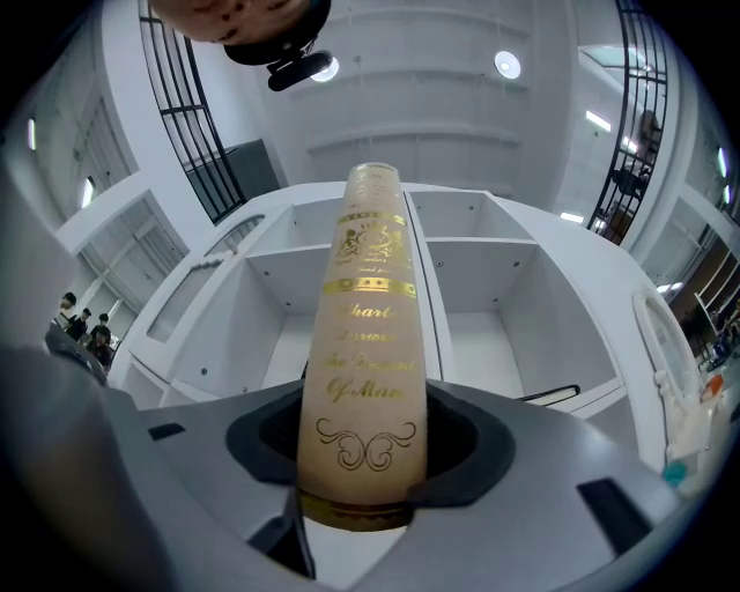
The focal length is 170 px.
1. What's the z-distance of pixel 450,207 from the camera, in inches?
20.9
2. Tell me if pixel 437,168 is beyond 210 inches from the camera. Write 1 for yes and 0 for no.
0
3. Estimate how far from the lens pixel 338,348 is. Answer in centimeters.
6.2
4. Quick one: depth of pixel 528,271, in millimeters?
314
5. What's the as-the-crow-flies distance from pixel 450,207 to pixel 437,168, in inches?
169.9
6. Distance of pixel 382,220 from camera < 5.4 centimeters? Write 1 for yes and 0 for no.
0
